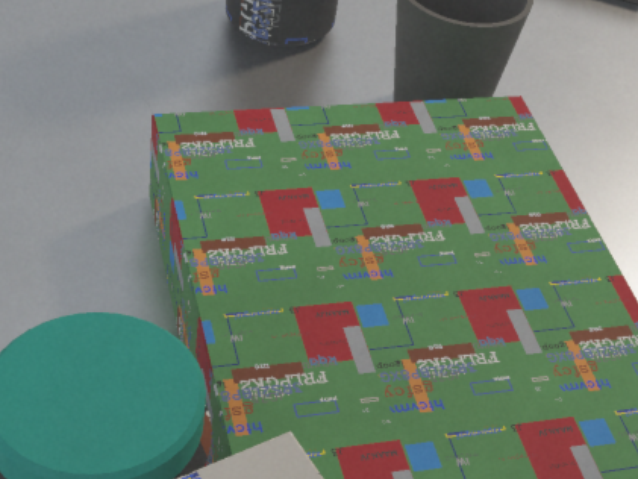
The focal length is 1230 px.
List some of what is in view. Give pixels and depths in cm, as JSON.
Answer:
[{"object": "cup", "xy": [449, 44], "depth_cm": 59.9}]

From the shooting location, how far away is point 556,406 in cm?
45.9

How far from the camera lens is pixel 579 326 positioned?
0.49 meters

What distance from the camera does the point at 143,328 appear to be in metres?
0.37

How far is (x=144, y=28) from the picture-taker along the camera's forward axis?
69.3 cm

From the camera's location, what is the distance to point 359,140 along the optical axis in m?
0.56

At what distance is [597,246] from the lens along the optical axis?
528 mm

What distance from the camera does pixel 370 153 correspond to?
55.6 centimetres
